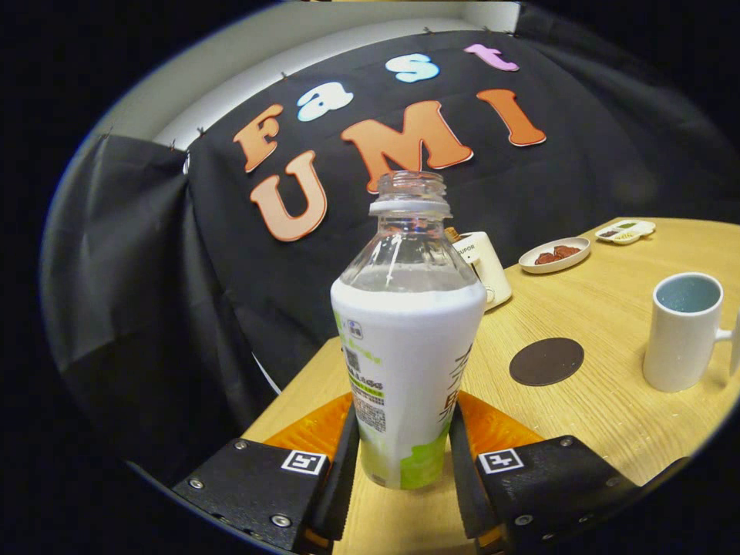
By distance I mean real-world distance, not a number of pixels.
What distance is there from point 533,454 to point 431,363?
0.185 ft

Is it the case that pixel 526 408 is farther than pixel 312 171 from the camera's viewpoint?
No

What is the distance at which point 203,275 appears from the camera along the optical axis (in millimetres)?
860

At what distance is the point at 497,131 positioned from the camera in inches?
24.98

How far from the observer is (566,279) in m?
0.363

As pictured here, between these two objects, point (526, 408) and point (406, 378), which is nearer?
point (406, 378)

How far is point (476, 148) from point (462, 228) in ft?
1.053

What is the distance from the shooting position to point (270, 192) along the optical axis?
2.810 ft

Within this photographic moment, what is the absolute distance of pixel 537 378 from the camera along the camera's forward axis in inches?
7.28

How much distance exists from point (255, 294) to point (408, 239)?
96.8 centimetres

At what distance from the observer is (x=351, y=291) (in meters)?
0.082

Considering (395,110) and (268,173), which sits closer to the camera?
(395,110)

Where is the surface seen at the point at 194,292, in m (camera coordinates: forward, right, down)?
(0.804, -0.684, 0.056)

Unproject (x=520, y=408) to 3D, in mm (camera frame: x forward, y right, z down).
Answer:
(161, 126, 130)

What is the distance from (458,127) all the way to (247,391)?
1277 mm

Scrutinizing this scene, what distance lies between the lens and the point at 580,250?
1.397ft

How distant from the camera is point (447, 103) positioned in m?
0.651

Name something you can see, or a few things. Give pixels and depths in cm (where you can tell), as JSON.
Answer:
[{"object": "cup", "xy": [684, 332]}, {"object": "coaster", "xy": [546, 361], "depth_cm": 19.9}, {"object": "uncapped bottle", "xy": [407, 340], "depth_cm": 7.5}]
